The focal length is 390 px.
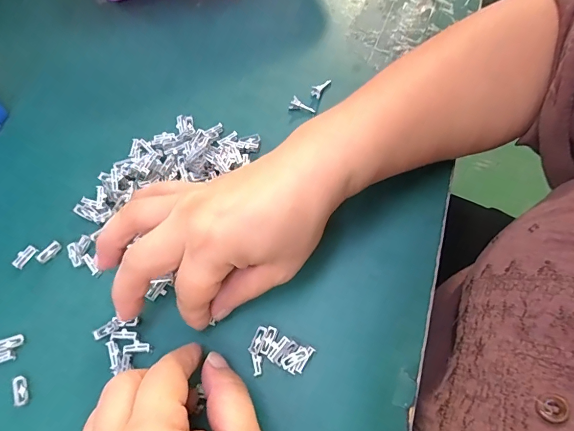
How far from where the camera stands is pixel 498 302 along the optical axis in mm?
214

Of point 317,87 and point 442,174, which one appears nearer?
point 442,174

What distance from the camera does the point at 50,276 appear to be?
27.0 cm

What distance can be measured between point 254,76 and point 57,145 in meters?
0.168

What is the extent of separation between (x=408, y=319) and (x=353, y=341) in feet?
0.122

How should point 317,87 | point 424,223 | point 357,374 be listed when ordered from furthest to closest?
point 317,87 → point 424,223 → point 357,374

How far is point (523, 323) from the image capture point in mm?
197

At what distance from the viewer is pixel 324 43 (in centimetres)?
34.1

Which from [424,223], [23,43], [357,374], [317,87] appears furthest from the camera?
[23,43]

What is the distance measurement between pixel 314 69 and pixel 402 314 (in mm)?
210

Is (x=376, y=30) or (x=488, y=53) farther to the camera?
(x=376, y=30)

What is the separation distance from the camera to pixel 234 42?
346 mm

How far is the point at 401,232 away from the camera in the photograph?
0.263m

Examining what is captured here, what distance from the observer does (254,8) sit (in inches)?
14.18

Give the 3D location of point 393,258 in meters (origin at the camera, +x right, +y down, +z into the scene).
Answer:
(0.071, 0.029, 0.256)

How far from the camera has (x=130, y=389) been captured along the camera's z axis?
18.8cm

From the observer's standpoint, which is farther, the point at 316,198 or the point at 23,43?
the point at 23,43

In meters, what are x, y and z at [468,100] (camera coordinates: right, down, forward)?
(0.110, -0.070, 0.235)

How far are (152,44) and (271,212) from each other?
242mm

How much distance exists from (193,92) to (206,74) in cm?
2.3

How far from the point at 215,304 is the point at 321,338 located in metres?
0.067

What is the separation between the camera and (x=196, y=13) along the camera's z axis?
365mm

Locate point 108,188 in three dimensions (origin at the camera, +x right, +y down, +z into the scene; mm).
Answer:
(-128, -20, 284)
